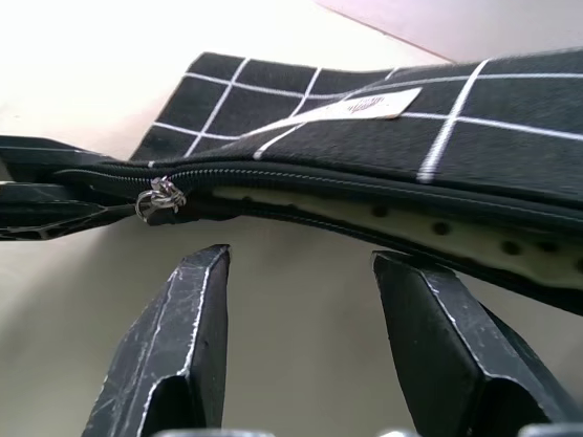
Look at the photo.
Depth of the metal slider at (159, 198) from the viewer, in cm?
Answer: About 10.6 cm.
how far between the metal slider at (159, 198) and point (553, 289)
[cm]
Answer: Somewhere around 8.8 cm.
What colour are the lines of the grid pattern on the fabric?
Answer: White
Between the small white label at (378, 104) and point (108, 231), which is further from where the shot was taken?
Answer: It would be point (108, 231).
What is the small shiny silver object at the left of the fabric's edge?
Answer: It is a metal zipper pull.
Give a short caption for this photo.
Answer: Gripper near a partly unzipped checked cushion
